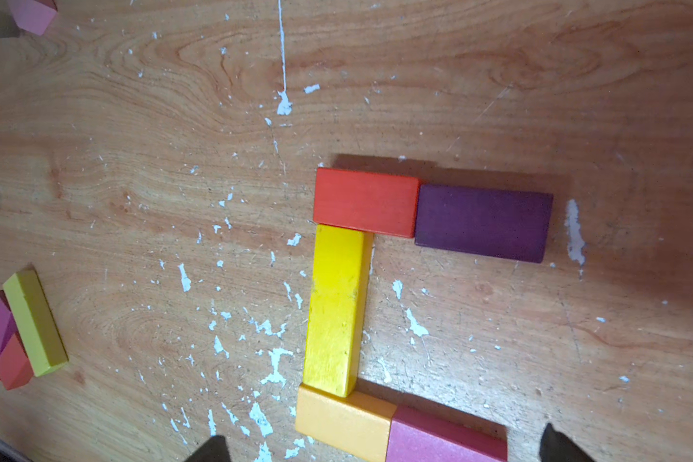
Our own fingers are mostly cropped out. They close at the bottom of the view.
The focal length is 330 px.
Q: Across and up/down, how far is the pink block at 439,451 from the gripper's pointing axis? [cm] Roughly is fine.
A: right: 3 centimetres, down: 7 centimetres
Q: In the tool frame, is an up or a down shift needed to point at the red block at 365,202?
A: up
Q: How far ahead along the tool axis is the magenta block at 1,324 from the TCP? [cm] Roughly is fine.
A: 19 centimetres
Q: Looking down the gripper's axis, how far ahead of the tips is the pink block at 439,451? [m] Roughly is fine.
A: 0.05 metres
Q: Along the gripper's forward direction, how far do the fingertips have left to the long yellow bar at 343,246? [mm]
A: 101 millimetres
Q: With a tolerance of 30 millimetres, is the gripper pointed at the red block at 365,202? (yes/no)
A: no
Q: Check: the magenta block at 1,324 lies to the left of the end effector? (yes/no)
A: yes
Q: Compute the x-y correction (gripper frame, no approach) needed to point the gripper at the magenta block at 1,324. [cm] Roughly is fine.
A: left: 38 centimetres, down: 10 centimetres
